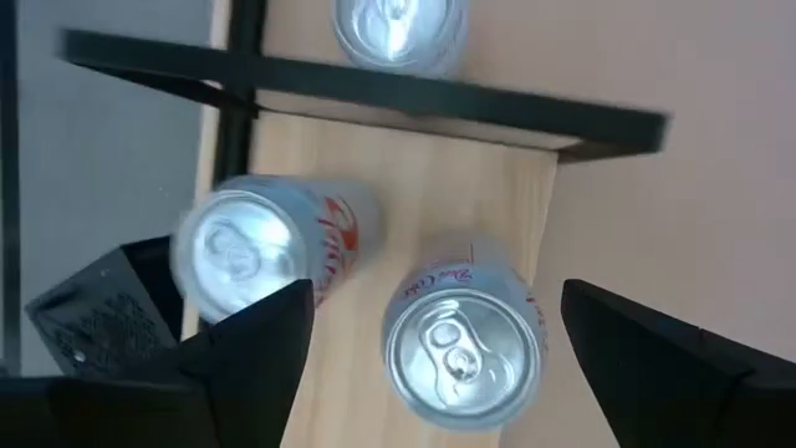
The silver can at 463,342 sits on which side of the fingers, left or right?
right
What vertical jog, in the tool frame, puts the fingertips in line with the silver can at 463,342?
2.8 centimeters down
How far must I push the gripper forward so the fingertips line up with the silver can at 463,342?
around 2.0 centimeters
